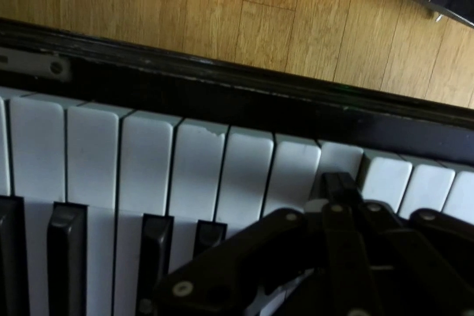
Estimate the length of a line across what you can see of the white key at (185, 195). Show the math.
True size ≈ 2.2 cm
Opposite edges: (170, 193), (215, 200)
Size in pixels = sqrt((215 - 170)^2 + (200 - 193)^2) = 46 px
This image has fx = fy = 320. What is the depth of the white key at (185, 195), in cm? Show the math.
Depth = focal length * true size / size in pixels = 320 * 2.2 / 46 = 15.3 cm
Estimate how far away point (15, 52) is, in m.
0.152
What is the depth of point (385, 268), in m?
0.097
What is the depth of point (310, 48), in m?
0.848
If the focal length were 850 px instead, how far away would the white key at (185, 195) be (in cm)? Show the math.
Depth = focal length * true size / size in pixels = 850 * 2.2 / 46 = 40.7 cm
